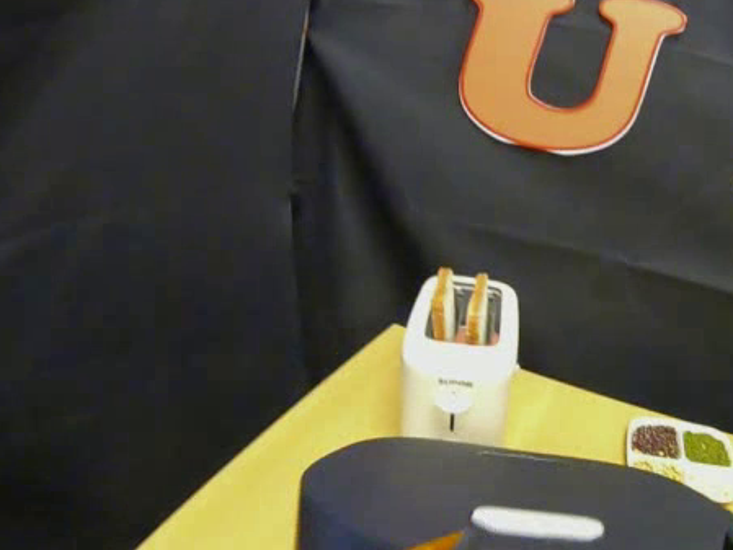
Pixel [604, 430] vs pixel [457, 167]: is the first one farther from the camera?

no

distance from camera to pixel [379, 38] in mm? A rough figure will do.

roughly 785 millimetres

From the camera's point of view, which is nearer: pixel [539, 403] or pixel [374, 343]?

pixel [539, 403]

how far between pixel [457, 167] and pixel [374, 343]
Give it in mm. A rough figure will do.

roughly 334 millimetres

is pixel [568, 253] further away than 1400 millimetres from cam

no

the depth at pixel [693, 185] in mm? A rough figure will do.

roughly 599 millimetres

Pixel [539, 403] to pixel [604, 430], how far in mm? A rough figure will do.

roughly 98 millimetres

